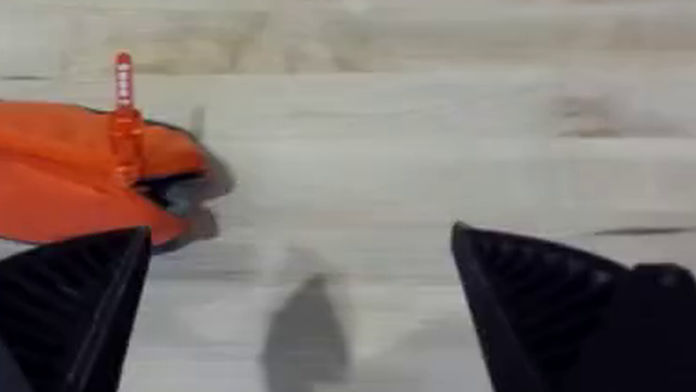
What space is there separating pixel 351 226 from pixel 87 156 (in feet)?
0.524

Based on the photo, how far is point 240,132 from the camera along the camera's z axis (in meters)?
0.431

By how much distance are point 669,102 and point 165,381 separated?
347 millimetres

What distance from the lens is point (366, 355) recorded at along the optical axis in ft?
1.300

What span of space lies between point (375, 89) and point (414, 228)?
9.3 cm

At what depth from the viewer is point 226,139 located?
1.410ft

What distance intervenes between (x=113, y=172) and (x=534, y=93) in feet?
0.848

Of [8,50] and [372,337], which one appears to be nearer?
[372,337]

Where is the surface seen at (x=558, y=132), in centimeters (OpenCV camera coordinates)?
(12.8, -3.9, 42.4)

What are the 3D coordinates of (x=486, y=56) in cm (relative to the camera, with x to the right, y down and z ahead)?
(8.8, -8.9, 43.8)

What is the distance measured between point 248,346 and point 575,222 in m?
0.206

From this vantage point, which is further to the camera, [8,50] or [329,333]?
[8,50]

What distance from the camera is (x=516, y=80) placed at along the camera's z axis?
1.421 ft

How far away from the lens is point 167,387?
1.300ft

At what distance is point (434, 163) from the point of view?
422 millimetres

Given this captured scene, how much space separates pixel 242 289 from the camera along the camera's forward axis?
408mm

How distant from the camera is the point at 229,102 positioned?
43.6cm

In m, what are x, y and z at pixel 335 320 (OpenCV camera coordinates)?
(-0.008, 0.074, 0.402)

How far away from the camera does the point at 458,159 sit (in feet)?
1.385

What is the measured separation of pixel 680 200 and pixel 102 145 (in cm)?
33.1

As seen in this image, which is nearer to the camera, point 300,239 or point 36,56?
point 300,239
